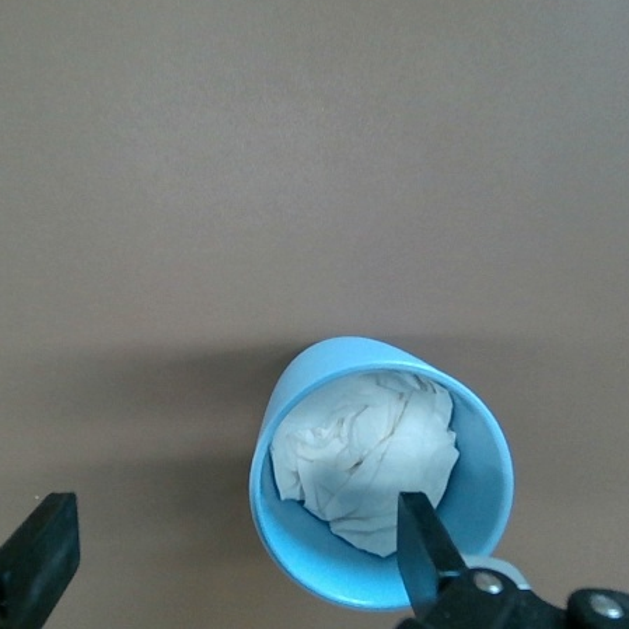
In the plane perpendicular to the gripper's axis, the tool must move to align with the blue cup near [342, 573] by 3.3 centimeters to the right and 2.8 centimeters down.
Measured along the approach axis, the fingertips are short of the blue cup near [342, 573] by 1.0 centimeters.
